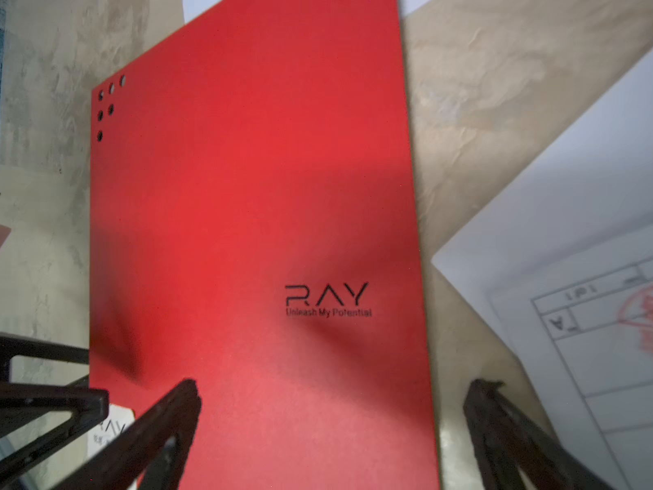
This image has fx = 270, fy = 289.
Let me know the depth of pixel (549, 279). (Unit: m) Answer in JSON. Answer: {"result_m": 0.088}
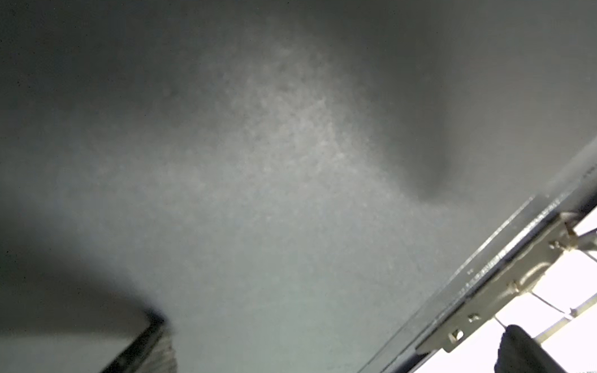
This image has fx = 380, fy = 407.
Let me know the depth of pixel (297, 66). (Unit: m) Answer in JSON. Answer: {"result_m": 0.052}
